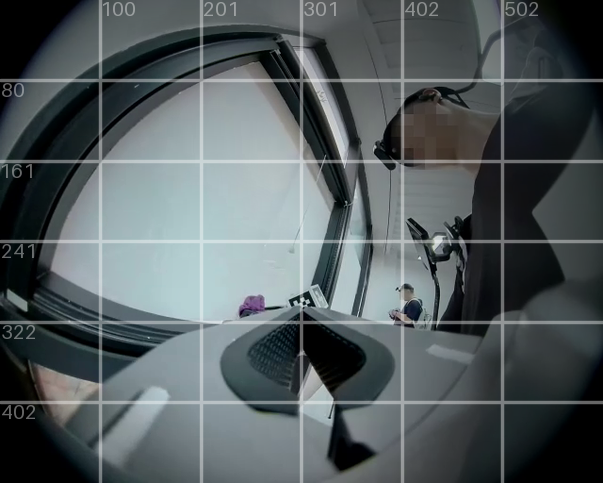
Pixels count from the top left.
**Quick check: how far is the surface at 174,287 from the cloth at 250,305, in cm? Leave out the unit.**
20.3

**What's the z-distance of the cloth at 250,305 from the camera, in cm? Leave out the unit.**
36.3

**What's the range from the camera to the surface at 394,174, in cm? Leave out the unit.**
154.6

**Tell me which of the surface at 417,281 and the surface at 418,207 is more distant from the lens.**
surface at 417,281

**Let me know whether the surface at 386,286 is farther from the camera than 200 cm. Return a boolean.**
True

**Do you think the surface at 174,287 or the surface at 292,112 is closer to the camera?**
surface at 174,287

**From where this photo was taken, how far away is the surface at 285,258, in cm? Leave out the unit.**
53.2

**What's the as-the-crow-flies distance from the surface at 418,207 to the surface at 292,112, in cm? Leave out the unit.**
263.3

